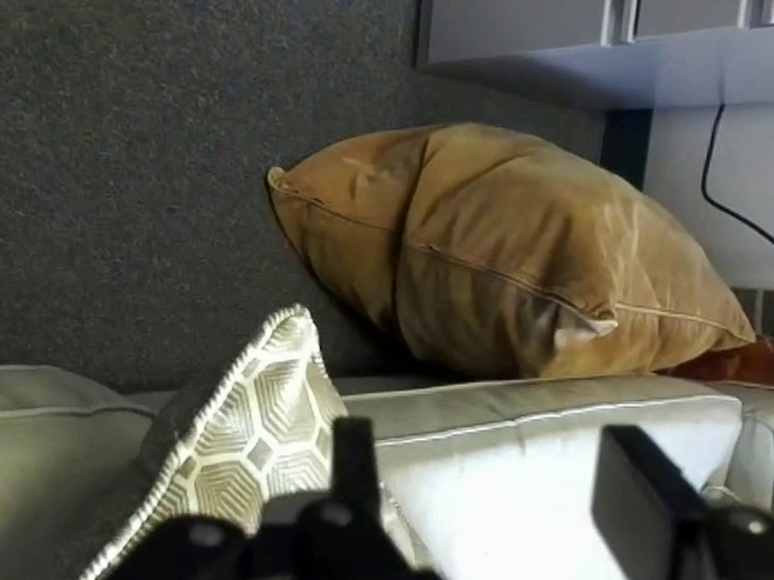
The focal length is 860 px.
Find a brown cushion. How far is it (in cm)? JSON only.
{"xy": [500, 252], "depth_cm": 104.1}
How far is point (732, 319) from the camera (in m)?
1.187
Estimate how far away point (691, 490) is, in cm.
13.7
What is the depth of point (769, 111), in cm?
140.0
